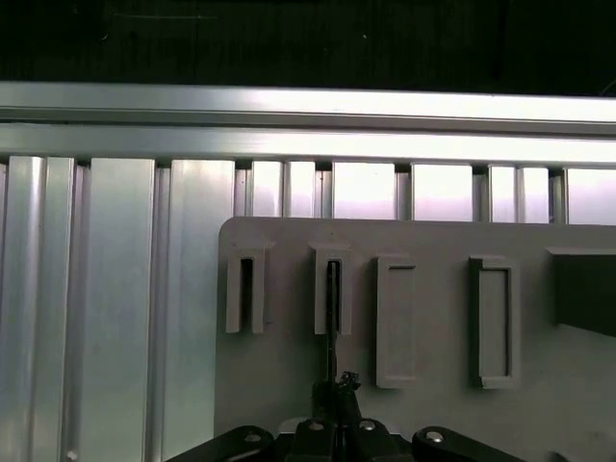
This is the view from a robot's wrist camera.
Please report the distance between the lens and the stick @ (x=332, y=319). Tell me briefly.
About 162 mm from the camera.
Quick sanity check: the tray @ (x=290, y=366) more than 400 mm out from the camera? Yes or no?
no
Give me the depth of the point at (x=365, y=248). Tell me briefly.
Estimated at 181 mm.
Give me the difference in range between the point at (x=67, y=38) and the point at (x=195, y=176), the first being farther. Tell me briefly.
My estimate is 815 mm.
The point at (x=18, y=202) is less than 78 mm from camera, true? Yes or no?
no
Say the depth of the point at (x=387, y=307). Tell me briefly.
Around 172 mm.
